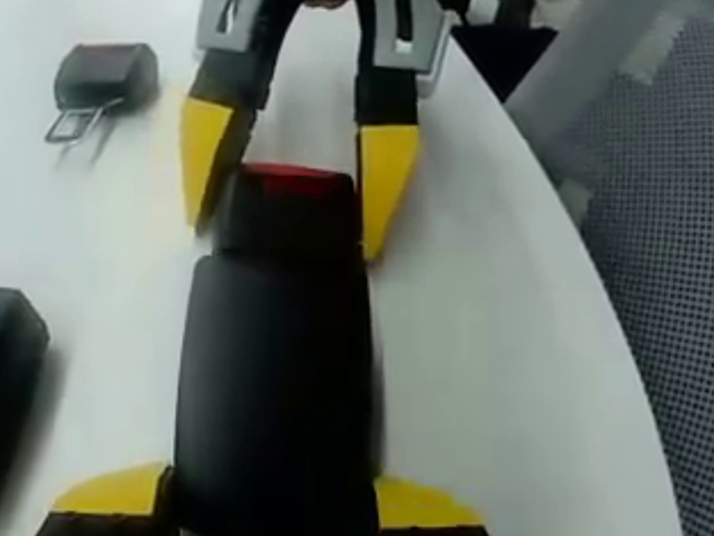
(1) the surface at 384,489 further from lens than the surface at 562,233
Return a boolean.
Solution: false
(2) depth of the surface at 548,384
(in meters) No need to be exact. Leave out the unit.
Solution: 0.17
(3) Which one is closer to the lens, the surface at 117,23 or the surface at 587,5, in this image?
Solution: surface at 587,5
